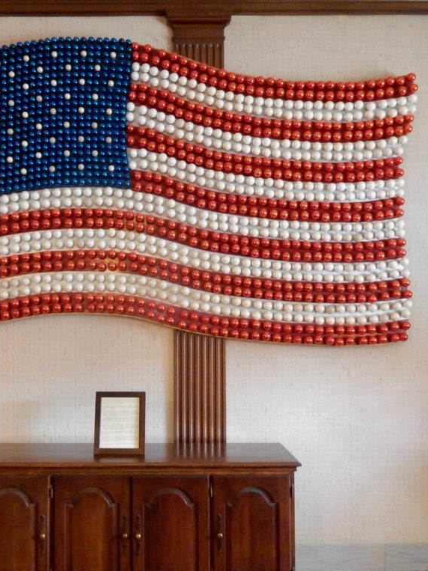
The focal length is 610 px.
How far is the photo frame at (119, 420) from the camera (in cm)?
325.2
